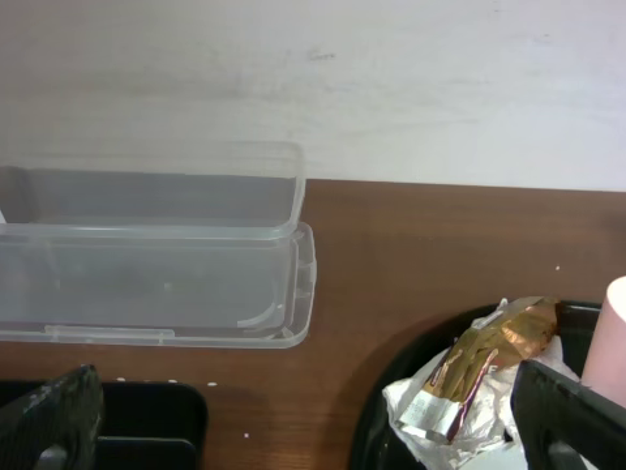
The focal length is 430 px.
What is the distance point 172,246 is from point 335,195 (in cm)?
33.0

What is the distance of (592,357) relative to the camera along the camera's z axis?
0.277 m

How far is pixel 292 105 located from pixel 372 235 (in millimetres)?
221

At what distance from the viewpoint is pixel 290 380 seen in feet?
1.012

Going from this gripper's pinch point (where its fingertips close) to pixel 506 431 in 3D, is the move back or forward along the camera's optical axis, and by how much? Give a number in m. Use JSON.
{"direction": "forward", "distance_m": 0.150}

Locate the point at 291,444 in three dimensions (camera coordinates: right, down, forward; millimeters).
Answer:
(-14, 132, 265)

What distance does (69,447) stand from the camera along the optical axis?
0.083 meters

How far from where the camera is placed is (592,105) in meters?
0.555

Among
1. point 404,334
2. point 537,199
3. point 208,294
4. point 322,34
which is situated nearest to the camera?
point 208,294

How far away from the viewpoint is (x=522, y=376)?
9.2cm

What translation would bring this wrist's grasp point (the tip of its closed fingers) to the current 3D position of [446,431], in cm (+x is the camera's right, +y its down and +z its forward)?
(7.6, 7.6, 14.2)

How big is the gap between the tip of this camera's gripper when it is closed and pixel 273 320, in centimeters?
25.0

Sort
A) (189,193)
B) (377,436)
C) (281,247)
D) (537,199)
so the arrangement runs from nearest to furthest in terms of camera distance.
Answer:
(377,436), (281,247), (189,193), (537,199)

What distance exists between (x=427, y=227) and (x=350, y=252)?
11.2cm

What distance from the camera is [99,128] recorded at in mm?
617

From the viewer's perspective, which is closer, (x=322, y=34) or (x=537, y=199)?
(x=322, y=34)

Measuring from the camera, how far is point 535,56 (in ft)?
1.739

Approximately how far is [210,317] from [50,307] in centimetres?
12.6

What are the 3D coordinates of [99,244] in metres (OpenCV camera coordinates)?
(-0.146, 0.007, 0.288)

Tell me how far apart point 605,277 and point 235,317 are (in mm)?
371

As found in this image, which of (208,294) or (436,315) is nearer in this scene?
(208,294)

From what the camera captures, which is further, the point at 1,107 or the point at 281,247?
the point at 1,107

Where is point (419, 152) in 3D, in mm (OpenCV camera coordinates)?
(150, -117, 598)

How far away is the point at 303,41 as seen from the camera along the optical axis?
53.9 centimetres

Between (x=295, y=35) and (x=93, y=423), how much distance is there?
0.535 meters

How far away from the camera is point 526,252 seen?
46.6cm

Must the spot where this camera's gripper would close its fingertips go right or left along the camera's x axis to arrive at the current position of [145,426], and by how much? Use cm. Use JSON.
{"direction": "left", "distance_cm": 10.2}
